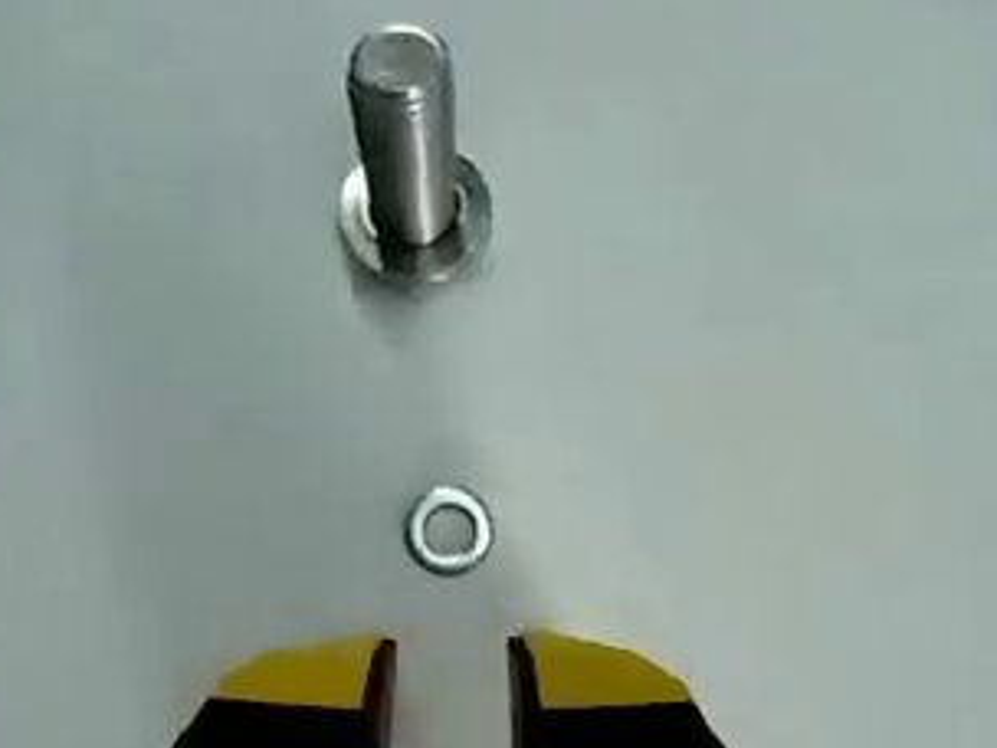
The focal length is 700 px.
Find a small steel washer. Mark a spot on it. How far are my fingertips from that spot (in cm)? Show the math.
Where the fingertips would meet: pixel (479, 612), depth: about 12.8 cm
Small steel washer: pixel (434, 500), depth: about 15.2 cm
Forward = object depth - fingertip depth = 15.2 - 12.8 = 2.4 cm
Right of the fingertips: about -0.8 cm
Down from the fingertips: about -1.7 cm
Distance = sqrt(forward^2 + right^2 + down^2) = sqrt(2.4^2 + (-0.8)^2 + (-1.7)^2) = 3.0 cm
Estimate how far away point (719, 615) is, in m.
0.14
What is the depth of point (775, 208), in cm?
17.9
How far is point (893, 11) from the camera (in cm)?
21.3
